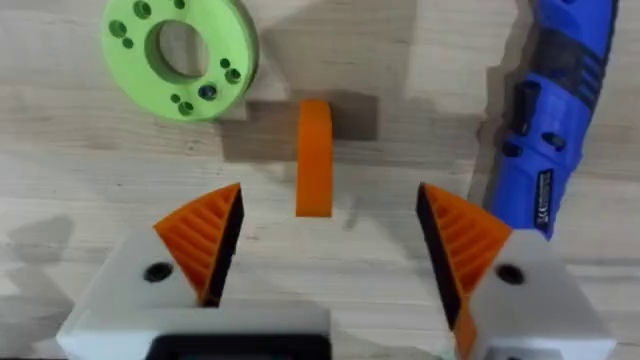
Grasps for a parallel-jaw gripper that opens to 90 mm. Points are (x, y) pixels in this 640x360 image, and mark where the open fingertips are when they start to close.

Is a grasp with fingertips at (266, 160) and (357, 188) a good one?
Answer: Yes

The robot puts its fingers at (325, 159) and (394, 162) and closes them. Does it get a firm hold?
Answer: No

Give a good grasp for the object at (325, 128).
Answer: [[280, 158], [349, 162]]

